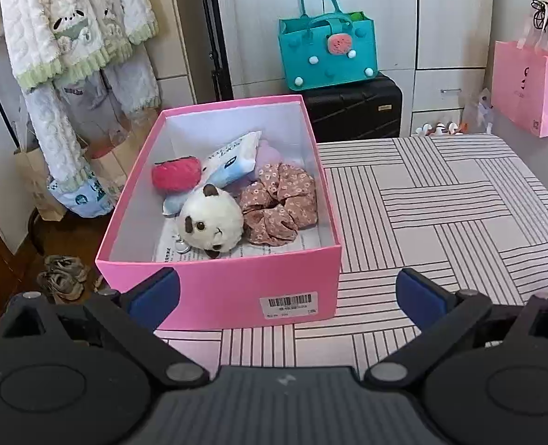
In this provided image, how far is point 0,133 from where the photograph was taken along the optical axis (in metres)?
1.081

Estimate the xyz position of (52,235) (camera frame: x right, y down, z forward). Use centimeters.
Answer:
(-108.3, 8.5, 146.2)

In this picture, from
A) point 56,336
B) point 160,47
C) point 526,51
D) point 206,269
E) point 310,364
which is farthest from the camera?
point 160,47

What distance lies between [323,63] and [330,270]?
34.01 inches

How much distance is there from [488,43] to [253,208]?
51.15 inches

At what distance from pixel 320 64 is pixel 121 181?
29.63 inches

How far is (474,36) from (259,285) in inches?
52.79

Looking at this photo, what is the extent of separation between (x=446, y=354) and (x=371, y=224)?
1.200ft

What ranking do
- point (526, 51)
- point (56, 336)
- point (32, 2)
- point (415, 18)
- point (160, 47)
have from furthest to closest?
point (160, 47)
point (415, 18)
point (526, 51)
point (32, 2)
point (56, 336)

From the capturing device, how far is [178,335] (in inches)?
13.14

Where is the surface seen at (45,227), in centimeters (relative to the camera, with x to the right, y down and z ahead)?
(-111.8, 4.8, 144.2)

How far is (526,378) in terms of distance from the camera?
5.0 cm

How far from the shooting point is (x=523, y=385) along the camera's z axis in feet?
0.159

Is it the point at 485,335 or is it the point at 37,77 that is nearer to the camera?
the point at 485,335

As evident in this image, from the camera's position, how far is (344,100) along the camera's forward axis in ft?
3.295

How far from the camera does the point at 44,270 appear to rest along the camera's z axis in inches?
49.86

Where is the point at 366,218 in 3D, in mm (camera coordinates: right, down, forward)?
(117, -4, 431)

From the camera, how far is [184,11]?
1110 mm

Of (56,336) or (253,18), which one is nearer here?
(56,336)

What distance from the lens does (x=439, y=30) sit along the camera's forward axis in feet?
3.414

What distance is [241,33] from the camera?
1.041m

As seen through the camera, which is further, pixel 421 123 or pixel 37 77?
pixel 421 123

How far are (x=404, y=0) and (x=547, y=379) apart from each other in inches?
50.48
